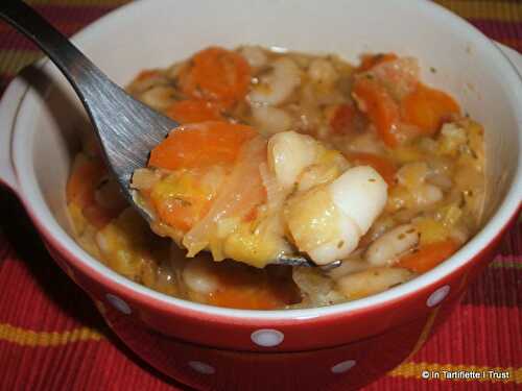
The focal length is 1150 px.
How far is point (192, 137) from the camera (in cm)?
25.5
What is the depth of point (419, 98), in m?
0.316
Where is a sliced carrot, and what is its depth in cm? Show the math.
Location: (200, 145)
Endpoints: (150, 156), (256, 132)
Size in pixels = sqrt((256 - 150)**2 + (156 - 132)**2) = 109 px
True size ~ 2.4 cm
Depth = focal length * true size / size in pixels = 1150 * 2.4 / 109 = 25.3 cm
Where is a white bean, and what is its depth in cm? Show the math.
Location: (336, 214)
Endpoints: (298, 246), (381, 177)
Size in pixels = sqrt((381 - 298)**2 + (246 - 177)**2) = 108 px
True size ~ 2.2 cm
Depth = focal length * true size / size in pixels = 1150 * 2.2 / 108 = 23.4 cm
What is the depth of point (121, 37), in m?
0.309
